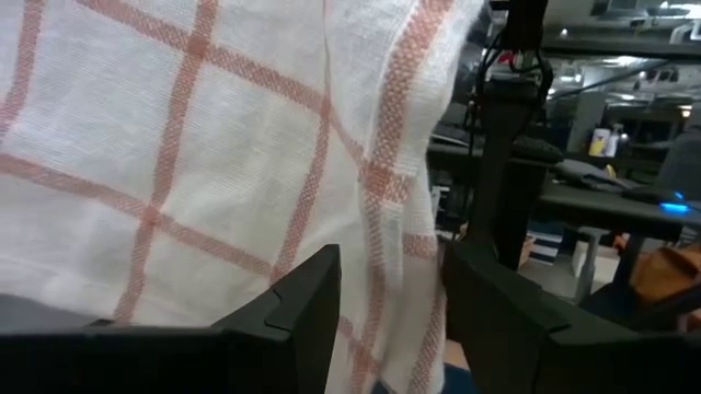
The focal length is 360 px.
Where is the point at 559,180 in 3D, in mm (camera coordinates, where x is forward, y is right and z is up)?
(1057, 616, 62)

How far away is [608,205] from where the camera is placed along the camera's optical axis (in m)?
0.901

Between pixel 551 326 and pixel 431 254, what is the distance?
0.052 meters

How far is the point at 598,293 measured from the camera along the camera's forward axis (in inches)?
40.31

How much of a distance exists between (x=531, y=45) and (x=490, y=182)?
0.189 metres

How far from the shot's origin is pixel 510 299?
69mm

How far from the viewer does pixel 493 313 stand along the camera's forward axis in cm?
7.4

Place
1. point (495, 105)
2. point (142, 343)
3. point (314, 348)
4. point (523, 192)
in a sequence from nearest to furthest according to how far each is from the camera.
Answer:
point (142, 343) < point (314, 348) < point (495, 105) < point (523, 192)

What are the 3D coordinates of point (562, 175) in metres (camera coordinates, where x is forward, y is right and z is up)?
(1.050, 0.622, 0.075)

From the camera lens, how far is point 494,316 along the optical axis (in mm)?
73

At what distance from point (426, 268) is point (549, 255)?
8.120 ft

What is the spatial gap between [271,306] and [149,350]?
1.25 inches

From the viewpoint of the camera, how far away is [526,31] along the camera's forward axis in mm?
408

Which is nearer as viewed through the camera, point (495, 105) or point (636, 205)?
point (495, 105)

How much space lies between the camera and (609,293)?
3.360 feet

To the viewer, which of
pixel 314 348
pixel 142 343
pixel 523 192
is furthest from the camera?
pixel 523 192

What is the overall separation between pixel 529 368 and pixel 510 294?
14 mm

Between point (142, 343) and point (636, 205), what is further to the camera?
point (636, 205)

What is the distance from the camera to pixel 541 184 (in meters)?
0.841

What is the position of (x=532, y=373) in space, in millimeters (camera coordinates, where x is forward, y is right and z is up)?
(60, 31, -30)

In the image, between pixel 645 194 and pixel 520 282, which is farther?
pixel 645 194

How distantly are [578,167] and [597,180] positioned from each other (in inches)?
2.60

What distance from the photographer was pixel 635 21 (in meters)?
2.768
